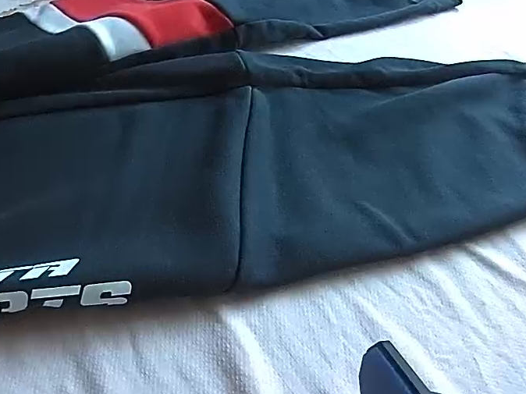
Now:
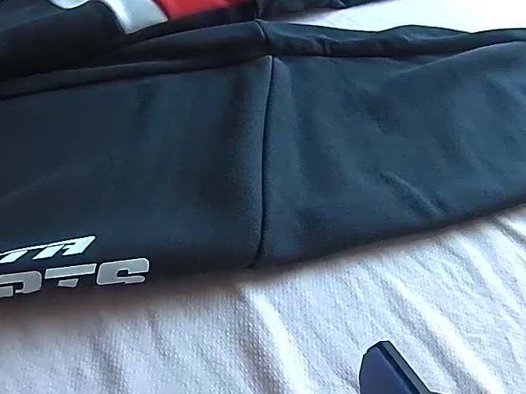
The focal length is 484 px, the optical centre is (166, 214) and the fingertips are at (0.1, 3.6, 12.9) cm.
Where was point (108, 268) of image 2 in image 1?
[91, 290]
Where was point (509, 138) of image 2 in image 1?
[479, 168]
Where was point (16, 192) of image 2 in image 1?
[2, 214]
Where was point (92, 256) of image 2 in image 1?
[76, 278]
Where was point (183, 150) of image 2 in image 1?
[164, 177]
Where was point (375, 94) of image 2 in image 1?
[350, 125]
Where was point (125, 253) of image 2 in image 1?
[108, 275]
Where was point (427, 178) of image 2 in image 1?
[399, 207]
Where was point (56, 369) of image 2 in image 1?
[41, 386]
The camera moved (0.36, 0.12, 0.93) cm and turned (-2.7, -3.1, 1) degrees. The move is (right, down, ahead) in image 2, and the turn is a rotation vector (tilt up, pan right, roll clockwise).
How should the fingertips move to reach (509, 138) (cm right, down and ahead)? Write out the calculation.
In image 1: (479, 168)
Lens distortion: too large to triangulate
Depth by eye ≈ 23.6 cm
Right of the camera ≈ 20.7 cm
Down from the camera ≈ -4.6 cm
From the fingertips = (right, down, depth) − fingertips = (20.7, -4.6, 23.6) − (0.1, 3.6, 12.9) = (20.6, -8.2, 10.7) cm
Between the fingers? no
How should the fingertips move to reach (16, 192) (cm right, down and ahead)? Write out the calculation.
In image 1: (2, 214)
Lens distortion: too large to triangulate
Depth by eye ≈ 25.6 cm
Right of the camera ≈ -8.2 cm
Down from the camera ≈ -1.2 cm
From the fingertips = (right, down, depth) − fingertips = (-8.2, -1.2, 25.6) − (0.1, 3.6, 12.9) = (-8.3, -4.8, 12.7) cm
Between the fingers? no
